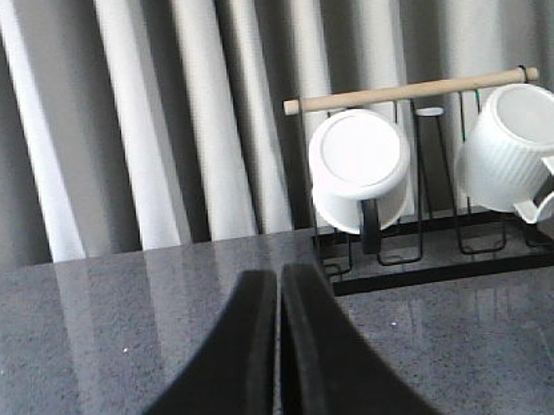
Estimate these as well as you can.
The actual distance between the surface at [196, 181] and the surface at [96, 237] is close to 13.3 centimetres.
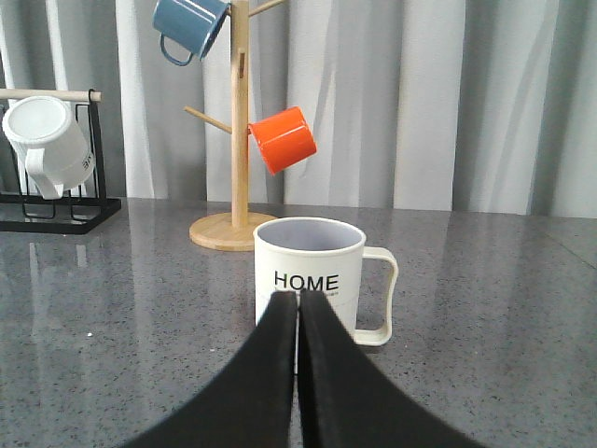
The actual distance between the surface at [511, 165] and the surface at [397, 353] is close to 48.0 centimetres.
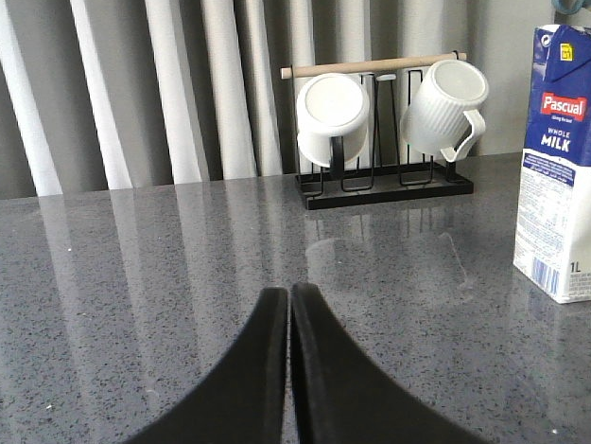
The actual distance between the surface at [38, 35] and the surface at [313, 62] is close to 41.3 centimetres.
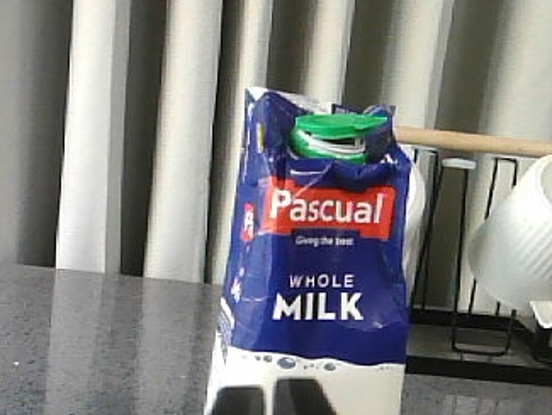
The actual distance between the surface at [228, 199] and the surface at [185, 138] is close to 6.9 centimetres.
